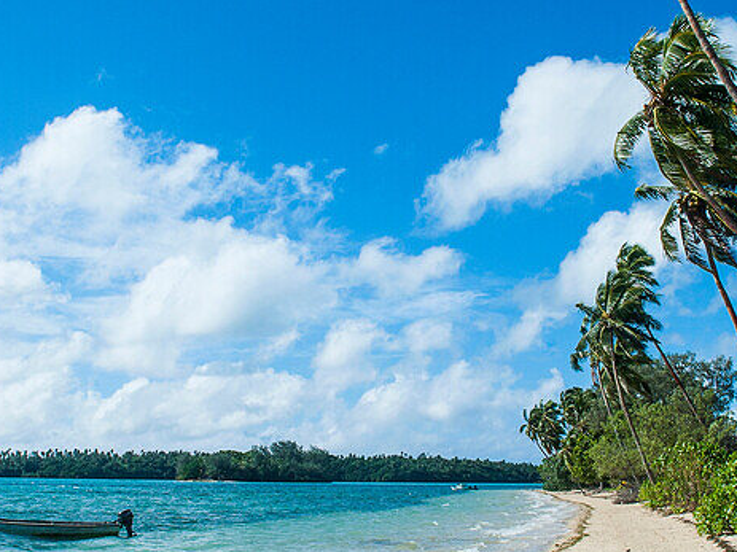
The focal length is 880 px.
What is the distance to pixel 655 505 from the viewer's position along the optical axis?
3781 centimetres

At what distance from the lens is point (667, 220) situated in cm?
2567

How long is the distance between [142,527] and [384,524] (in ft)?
38.3

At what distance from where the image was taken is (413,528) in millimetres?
38594

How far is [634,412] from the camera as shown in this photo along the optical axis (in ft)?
175

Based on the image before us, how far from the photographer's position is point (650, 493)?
39.3 metres

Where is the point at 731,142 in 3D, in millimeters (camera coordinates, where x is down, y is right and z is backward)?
(-3202, 8706, -21279)

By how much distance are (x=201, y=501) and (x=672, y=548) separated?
65.0 m

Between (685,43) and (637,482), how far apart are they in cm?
3880

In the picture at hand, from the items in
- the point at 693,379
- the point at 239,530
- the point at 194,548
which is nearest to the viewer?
the point at 194,548

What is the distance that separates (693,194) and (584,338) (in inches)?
1237

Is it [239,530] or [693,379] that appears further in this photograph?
[693,379]

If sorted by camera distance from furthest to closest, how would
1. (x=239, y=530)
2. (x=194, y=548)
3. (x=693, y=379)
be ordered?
1. (x=693, y=379)
2. (x=239, y=530)
3. (x=194, y=548)

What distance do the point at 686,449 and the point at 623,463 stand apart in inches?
816

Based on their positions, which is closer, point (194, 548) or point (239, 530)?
point (194, 548)

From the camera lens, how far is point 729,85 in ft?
52.3

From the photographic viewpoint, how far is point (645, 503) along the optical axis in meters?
41.7

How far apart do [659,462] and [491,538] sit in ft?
43.8

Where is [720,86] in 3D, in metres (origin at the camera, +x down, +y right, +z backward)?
(-4.28, 7.95, -20.03)

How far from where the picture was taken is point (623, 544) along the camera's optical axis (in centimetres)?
2243

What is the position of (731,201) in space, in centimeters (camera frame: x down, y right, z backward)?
(-197, 960, -2346)

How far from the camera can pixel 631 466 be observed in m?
52.4
